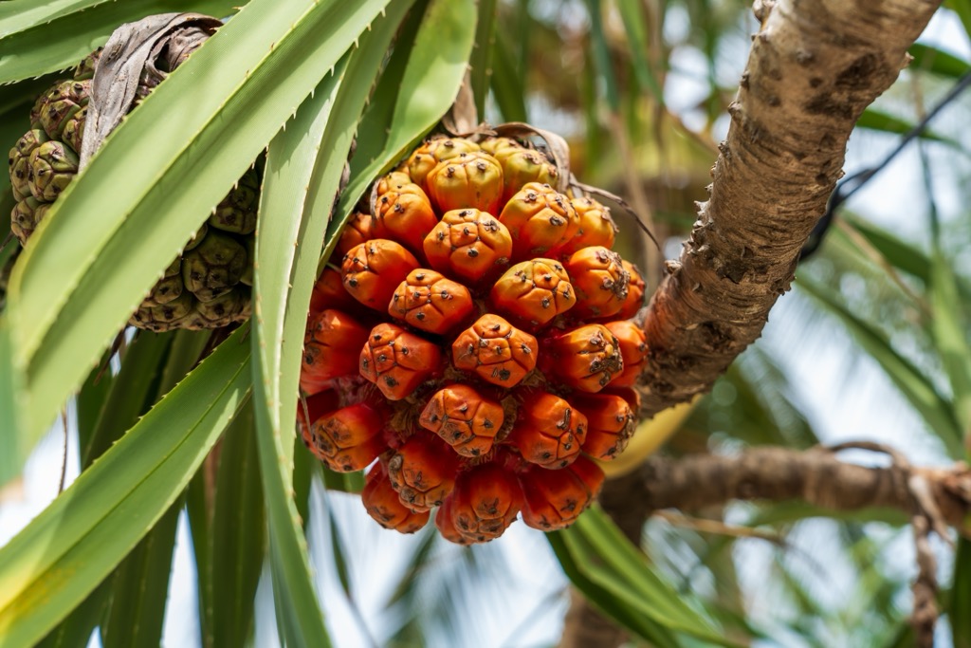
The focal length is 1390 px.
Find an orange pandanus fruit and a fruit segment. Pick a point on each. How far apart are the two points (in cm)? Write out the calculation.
Orange pandanus fruit: at (473, 342), depth ~ 63.8 cm
Fruit segment: at (495, 351), depth ~ 63.5 cm
Gap in the image plane ~ 1.1 cm
Depth gap = 63.8 - 63.5 = 0.3 cm
Total distance = sqrt(gap in the image plane**2 + depth gap**2) = sqrt(1.1**2 + 0.3**2) = 1.1 cm
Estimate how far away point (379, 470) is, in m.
0.694
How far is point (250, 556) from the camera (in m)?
0.883
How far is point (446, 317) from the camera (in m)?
0.645
